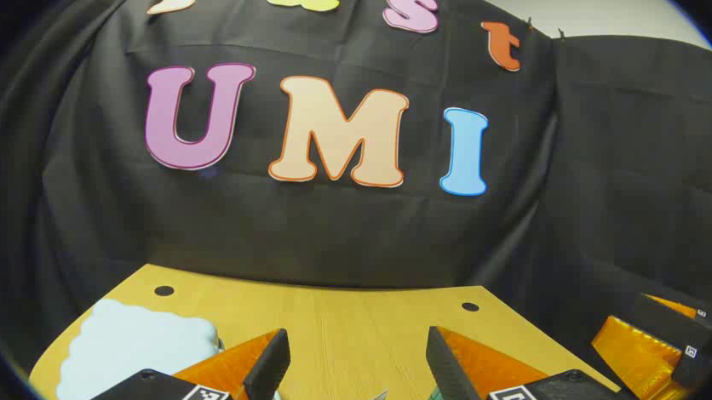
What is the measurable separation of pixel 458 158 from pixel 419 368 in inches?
24.49

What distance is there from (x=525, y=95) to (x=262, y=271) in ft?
3.453

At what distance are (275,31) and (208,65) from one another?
199mm

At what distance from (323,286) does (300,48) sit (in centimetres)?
73.9

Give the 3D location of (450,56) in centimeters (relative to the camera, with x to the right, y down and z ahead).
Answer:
(27.5, -49.1, 67.5)

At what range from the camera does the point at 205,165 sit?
602 millimetres

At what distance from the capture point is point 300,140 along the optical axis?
63.6 cm

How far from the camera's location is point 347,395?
0.330 meters

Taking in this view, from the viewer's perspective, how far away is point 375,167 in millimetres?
686

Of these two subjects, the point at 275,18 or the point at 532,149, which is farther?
the point at 532,149

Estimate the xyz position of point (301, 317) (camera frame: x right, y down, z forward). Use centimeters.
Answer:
(-12.9, 30.6, 56.9)

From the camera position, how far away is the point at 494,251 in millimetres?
811

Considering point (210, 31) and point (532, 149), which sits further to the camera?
point (532, 149)

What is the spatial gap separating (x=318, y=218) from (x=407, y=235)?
0.256 metres

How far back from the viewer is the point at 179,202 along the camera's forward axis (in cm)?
62.3

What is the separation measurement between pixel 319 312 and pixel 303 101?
1.915 feet

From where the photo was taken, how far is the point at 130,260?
0.631 meters

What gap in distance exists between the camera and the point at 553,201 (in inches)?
28.31

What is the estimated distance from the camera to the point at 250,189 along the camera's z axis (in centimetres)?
64.6

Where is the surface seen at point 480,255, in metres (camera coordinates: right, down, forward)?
(0.415, 0.206, 0.820)
